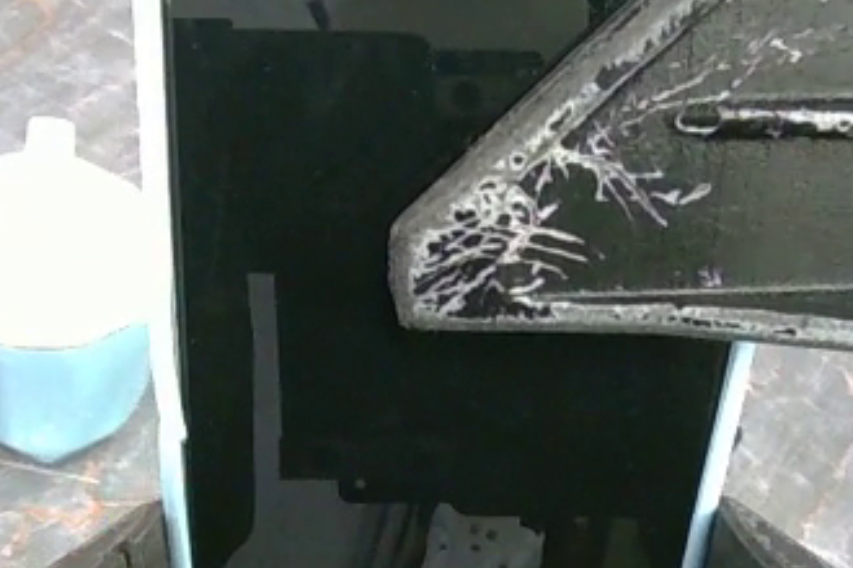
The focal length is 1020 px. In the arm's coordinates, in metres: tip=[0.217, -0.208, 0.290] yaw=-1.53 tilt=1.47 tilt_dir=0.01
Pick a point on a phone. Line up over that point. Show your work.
Phone: pixel (425, 525)
Where the gripper would land: (443, 519)
Offset right in the image: about -0.005 m
Offset up in the image: about -0.008 m
Image right, in the arm's axes = (cos(yaw), sin(yaw)) = (cos(-1.53), sin(-1.53)) = (0.041, -0.999)
Image up, in the arm's axes = (-sin(yaw), cos(yaw)) = (0.999, 0.041)
Move = offset right * image right + offset up * image up = -0.005 * (0.041, -0.999) + (-0.008) * (0.999, 0.041) = (-0.008, 0.005) m
Goal = tip + move = (0.217, -0.208) + (-0.008, 0.005) = (0.209, -0.203) m
Distance to move = sqrt((-0.008)^2 + 0.005^2) = 0.009 m
Lined up before the move (within 0.02 m)? 0.009 < 0.02, so yes
